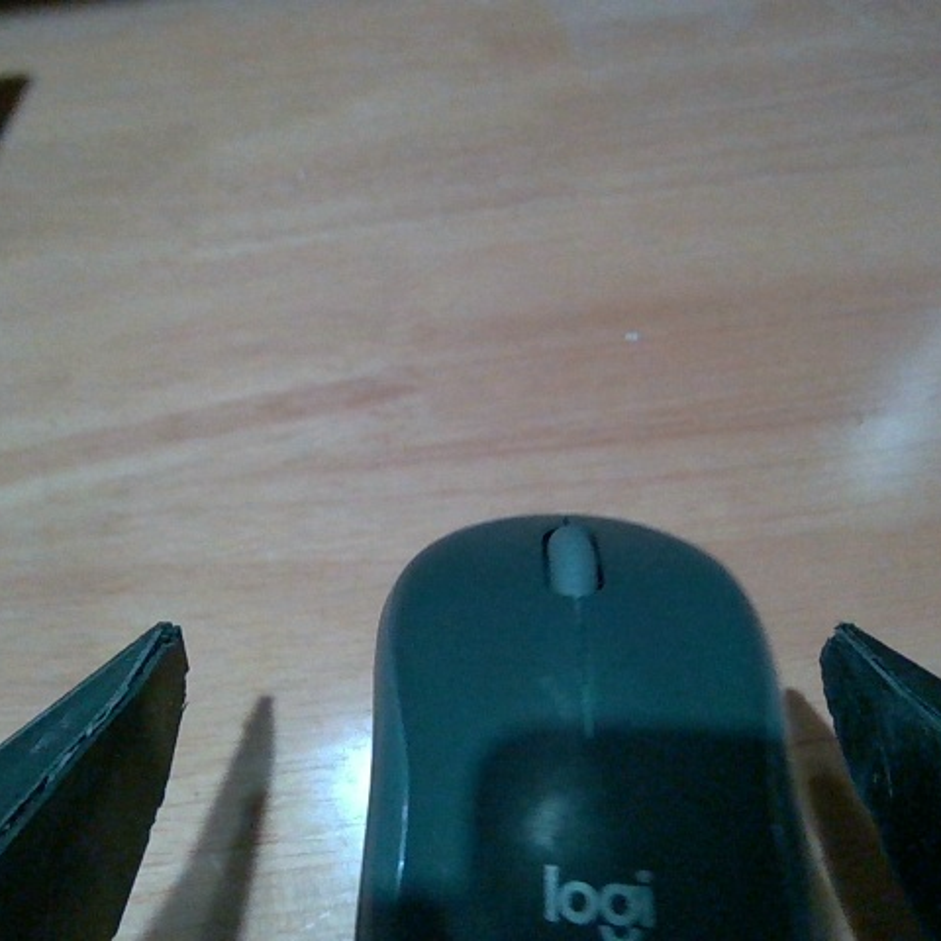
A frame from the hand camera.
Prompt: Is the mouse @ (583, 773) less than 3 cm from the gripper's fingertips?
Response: yes

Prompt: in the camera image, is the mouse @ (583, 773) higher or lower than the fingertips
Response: lower

